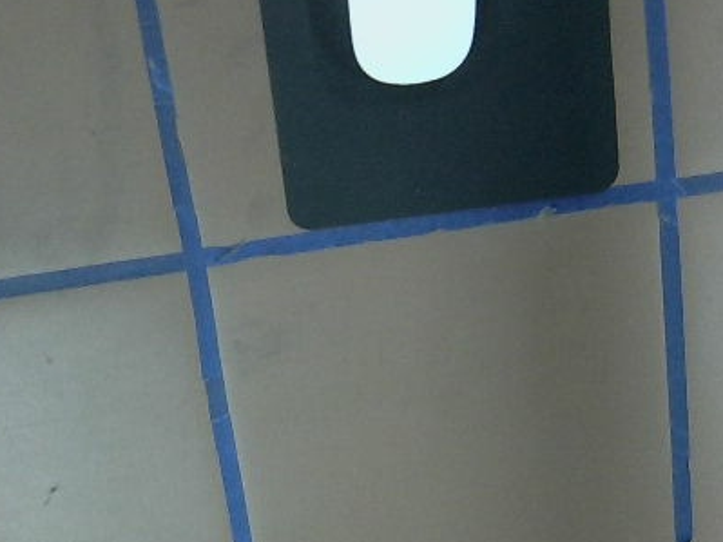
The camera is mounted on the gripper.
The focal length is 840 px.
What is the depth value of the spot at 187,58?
around 40.3 centimeters

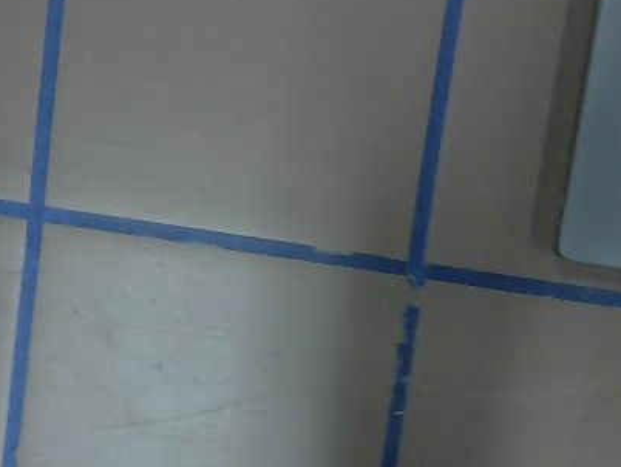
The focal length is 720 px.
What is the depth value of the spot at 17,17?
around 44.3 centimeters

